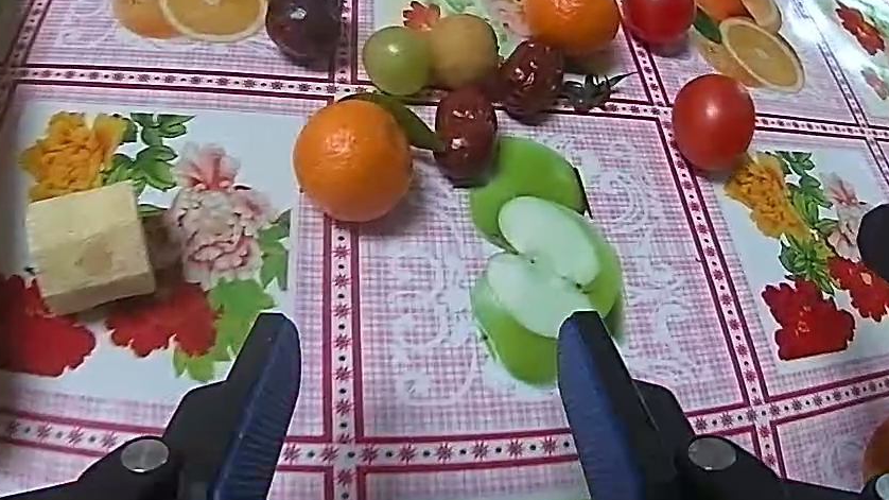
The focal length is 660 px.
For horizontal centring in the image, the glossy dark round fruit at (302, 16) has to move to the right.
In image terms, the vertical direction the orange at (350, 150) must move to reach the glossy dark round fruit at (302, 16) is up.
